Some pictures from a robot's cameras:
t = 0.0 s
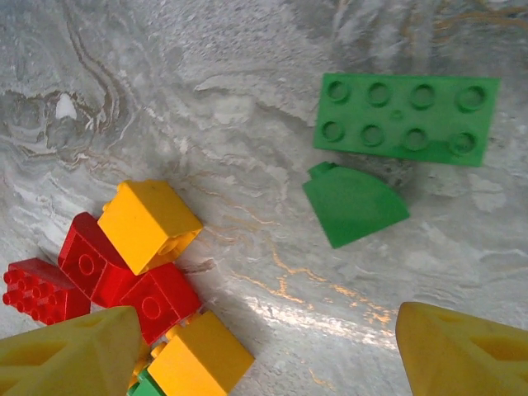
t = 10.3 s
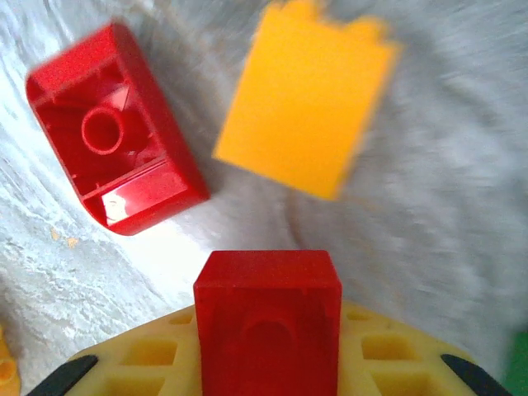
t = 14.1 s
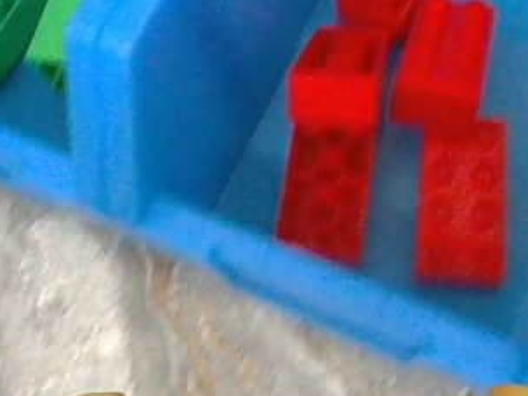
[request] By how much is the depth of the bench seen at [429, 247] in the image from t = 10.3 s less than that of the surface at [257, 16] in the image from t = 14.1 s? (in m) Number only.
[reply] 0.140
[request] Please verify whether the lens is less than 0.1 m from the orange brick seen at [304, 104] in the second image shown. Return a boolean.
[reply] true
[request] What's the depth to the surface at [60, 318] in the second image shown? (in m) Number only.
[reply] 0.129
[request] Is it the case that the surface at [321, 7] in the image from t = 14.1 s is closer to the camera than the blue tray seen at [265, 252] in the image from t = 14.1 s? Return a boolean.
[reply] false
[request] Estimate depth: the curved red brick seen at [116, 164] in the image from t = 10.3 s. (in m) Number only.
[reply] 0.103
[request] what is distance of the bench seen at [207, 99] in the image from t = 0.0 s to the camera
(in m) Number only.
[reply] 0.179
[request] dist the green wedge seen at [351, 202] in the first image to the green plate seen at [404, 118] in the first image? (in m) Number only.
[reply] 0.038
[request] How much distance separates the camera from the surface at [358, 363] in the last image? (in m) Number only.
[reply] 0.256
